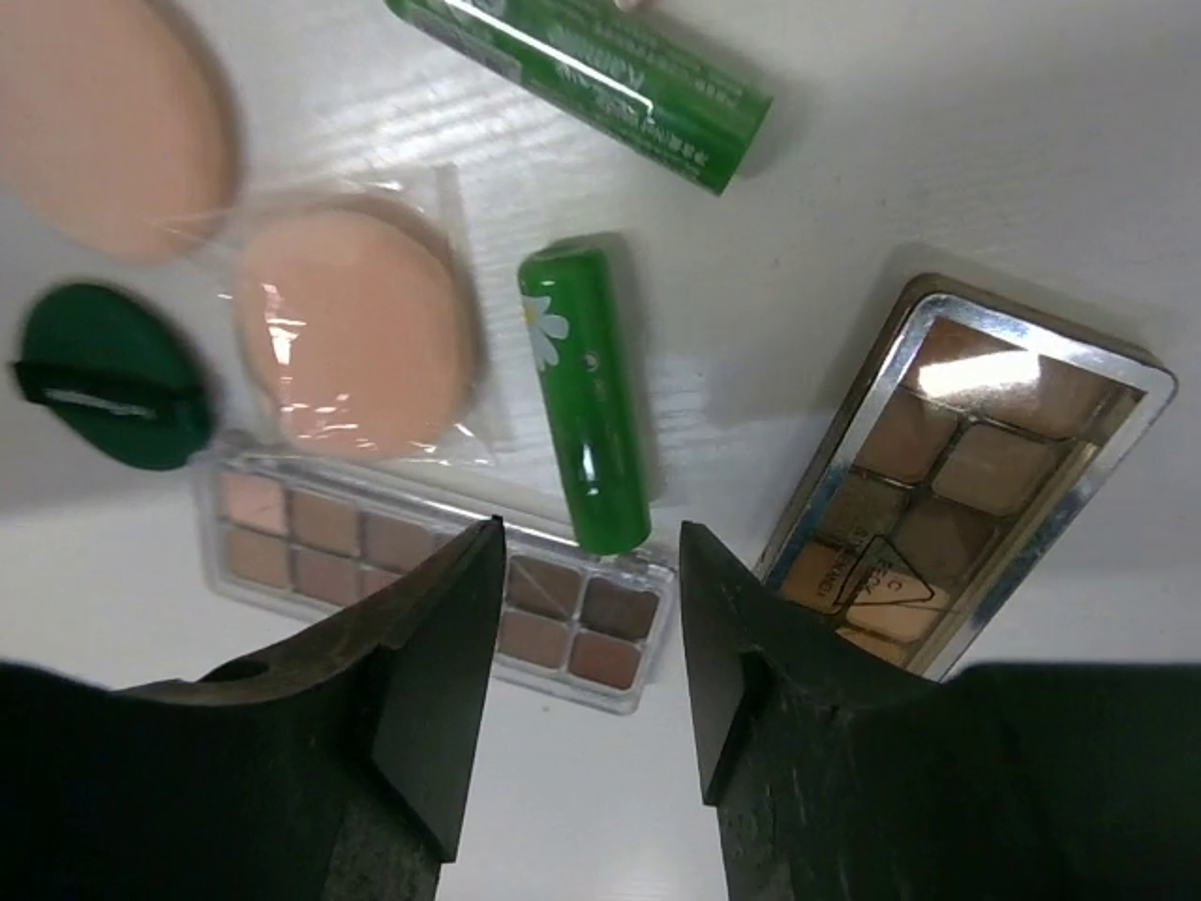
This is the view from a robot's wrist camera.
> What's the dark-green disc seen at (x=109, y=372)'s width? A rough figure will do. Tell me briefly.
I'd estimate 0.05 m.
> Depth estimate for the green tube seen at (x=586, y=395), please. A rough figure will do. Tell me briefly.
0.15 m from the camera.
